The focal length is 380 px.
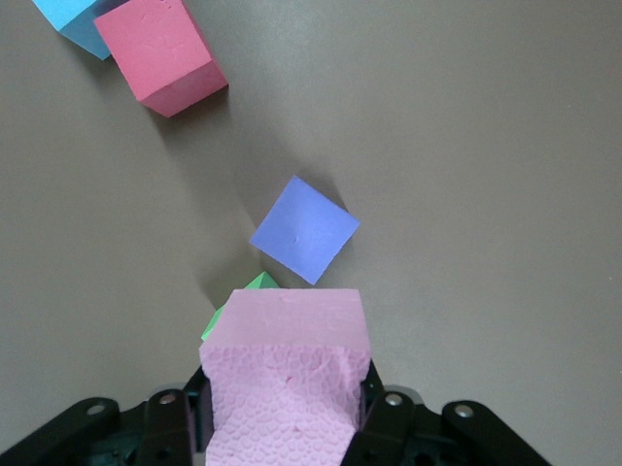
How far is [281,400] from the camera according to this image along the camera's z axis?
124mm

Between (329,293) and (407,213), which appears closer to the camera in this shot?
(329,293)

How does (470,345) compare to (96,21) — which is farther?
(470,345)

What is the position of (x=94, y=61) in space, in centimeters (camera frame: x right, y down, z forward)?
(-18.2, -14.5, 30.9)

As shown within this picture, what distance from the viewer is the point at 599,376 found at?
14.81 inches

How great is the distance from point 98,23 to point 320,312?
0.25 metres

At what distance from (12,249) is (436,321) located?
391mm

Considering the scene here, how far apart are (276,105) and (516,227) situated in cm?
24.5

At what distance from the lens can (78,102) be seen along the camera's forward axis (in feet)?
1.03

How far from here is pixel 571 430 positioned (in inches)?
15.11

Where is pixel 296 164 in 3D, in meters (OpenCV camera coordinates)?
(-0.015, -0.063, 0.330)

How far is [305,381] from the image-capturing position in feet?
0.40

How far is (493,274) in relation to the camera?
13.96 inches

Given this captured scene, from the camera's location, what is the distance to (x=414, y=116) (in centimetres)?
32.9

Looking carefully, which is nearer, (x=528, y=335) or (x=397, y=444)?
(x=397, y=444)

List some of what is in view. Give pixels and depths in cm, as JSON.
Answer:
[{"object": "pink block", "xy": [287, 374], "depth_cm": 12.3}]

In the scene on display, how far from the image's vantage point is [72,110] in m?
0.31

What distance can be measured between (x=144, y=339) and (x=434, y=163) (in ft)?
1.02
